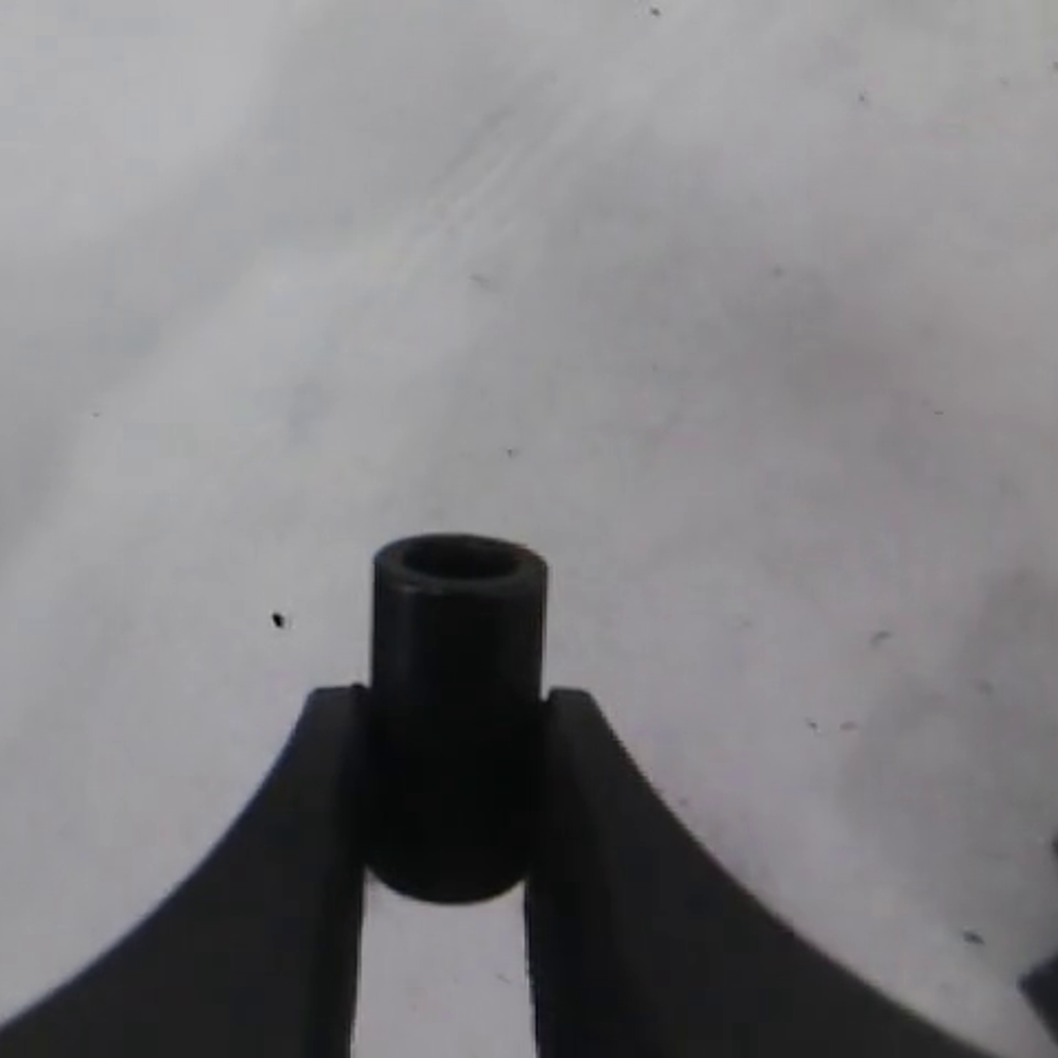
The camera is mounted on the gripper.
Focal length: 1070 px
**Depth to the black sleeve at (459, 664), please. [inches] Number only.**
4.1

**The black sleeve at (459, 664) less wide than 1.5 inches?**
Yes

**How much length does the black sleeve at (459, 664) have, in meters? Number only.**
0.039

